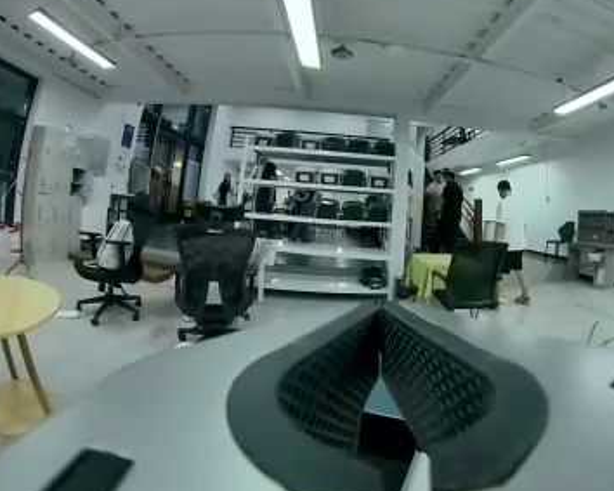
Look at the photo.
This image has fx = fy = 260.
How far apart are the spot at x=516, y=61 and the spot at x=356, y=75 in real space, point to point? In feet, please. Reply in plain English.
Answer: Around 6.5 feet, point to point.
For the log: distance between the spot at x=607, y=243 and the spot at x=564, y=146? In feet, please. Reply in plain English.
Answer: Estimated: 7.1 feet.
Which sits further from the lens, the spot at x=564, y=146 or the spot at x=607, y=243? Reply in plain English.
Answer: It's the spot at x=564, y=146.
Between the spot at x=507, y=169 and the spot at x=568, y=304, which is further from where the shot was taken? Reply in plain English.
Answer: The farther one is the spot at x=507, y=169.
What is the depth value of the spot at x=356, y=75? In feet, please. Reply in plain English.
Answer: That's 9.3 feet.
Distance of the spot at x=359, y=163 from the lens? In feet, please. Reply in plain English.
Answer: It's about 11.3 feet away.
